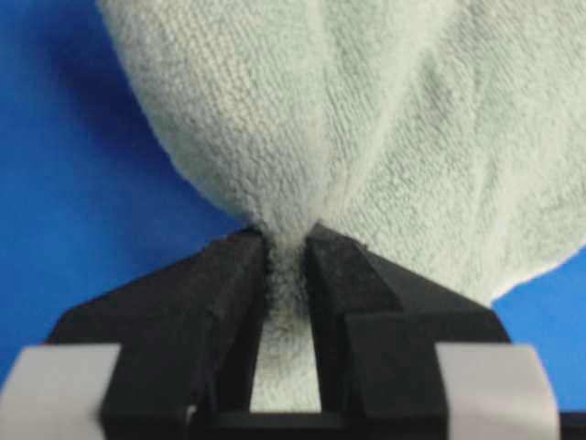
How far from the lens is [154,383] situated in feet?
0.243

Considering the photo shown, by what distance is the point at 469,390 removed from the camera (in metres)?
0.072

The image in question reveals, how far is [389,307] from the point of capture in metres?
0.096

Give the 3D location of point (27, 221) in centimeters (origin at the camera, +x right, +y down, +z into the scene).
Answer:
(-8.6, 0.2, 19.6)

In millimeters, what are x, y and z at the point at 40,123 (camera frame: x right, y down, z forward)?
(-79, -30, 190)

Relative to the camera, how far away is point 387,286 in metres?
0.104

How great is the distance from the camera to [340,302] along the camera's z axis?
98 millimetres

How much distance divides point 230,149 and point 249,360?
0.156 ft

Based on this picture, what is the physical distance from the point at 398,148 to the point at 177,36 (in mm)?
79

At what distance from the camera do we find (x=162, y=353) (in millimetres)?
79

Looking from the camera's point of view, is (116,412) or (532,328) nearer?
(116,412)

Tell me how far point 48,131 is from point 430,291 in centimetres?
14.2

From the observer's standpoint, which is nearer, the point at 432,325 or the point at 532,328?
the point at 432,325

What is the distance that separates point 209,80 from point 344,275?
0.052 metres

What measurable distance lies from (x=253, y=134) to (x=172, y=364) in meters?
0.066

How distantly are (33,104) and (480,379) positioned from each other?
0.166 meters

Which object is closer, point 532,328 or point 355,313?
point 355,313

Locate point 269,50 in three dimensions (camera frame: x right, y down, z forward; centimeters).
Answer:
(-0.3, -3.7, 13.1)

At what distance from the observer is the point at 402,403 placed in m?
0.071

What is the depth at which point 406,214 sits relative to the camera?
178mm

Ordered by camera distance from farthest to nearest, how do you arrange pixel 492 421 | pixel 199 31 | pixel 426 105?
pixel 426 105, pixel 199 31, pixel 492 421

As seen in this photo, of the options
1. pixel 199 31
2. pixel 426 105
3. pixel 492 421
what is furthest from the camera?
pixel 426 105

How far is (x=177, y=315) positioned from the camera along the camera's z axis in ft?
0.295
